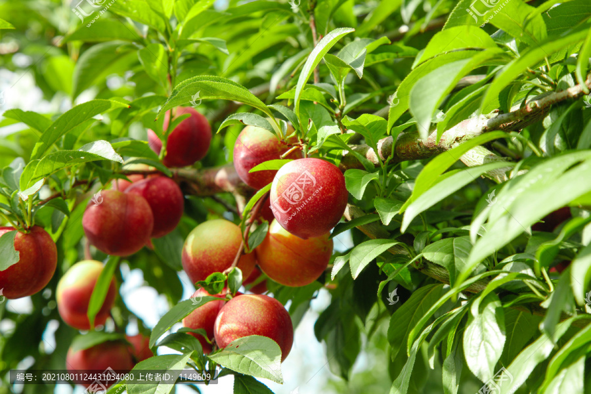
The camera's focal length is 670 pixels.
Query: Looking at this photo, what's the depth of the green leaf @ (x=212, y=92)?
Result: 0.452 meters.
